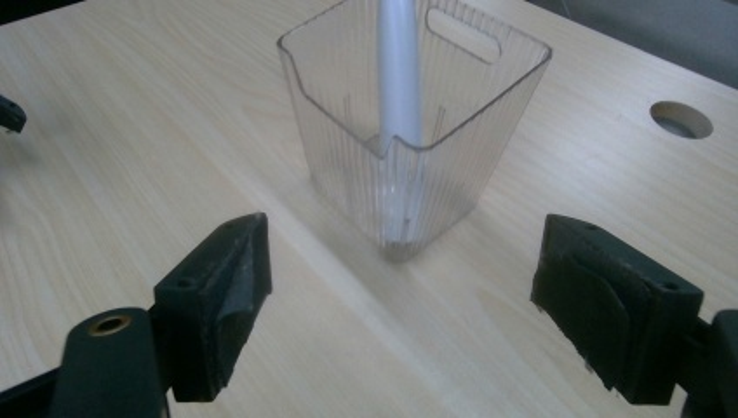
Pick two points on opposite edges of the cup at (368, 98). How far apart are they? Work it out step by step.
Real span ~ 13.6 cm
Endpoints: (279, 53), (495, 164)
Span in pixels = sqrt((495 - 279)**2 + (164 - 53)**2) = 243 px
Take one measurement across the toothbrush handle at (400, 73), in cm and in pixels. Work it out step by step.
Real span ~ 2.2 cm
Endpoints: (378, 73), (418, 73)
Span in pixels = 418 - 378 = 40 px
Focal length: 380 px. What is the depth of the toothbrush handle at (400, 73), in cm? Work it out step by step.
Depth = focal length * real span / span in pixels = 380 * 2.2 / 40 = 20.9 cm
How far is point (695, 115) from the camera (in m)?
0.34
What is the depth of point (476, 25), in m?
0.20
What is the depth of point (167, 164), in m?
0.28
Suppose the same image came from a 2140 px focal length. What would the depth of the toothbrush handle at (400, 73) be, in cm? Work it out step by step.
Depth = focal length * real span / span in pixels = 2140 * 2.2 / 40 = 117.7 cm
